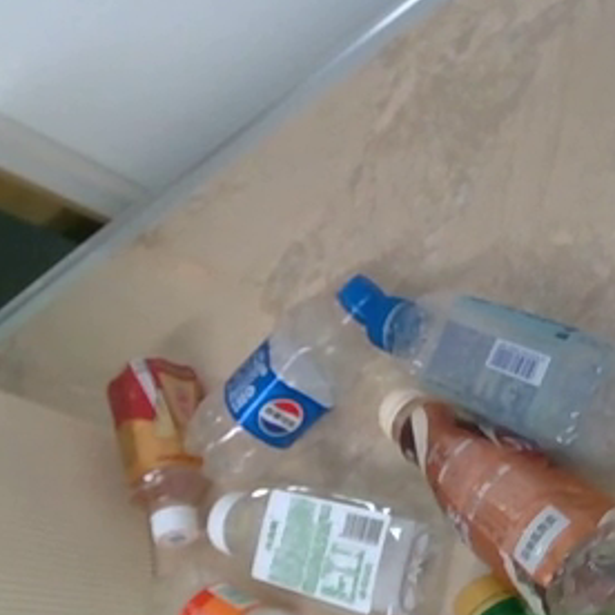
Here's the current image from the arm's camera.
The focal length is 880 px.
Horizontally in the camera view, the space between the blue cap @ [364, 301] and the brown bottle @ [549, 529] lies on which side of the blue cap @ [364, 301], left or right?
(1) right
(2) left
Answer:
1
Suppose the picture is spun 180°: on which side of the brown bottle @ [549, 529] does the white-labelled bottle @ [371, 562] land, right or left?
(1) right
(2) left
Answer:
1
